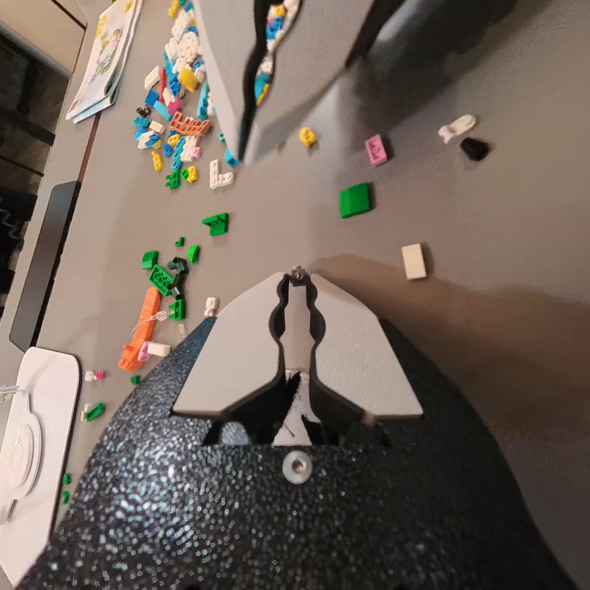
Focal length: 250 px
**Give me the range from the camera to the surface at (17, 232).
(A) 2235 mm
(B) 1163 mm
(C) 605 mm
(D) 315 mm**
B

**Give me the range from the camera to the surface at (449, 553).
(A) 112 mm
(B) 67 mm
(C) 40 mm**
C

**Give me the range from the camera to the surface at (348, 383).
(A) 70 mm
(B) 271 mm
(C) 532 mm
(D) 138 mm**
A

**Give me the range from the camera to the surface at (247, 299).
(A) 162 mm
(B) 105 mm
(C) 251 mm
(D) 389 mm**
B

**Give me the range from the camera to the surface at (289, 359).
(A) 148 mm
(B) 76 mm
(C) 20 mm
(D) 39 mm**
A

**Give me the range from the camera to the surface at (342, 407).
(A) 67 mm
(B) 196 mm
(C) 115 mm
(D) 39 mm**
A

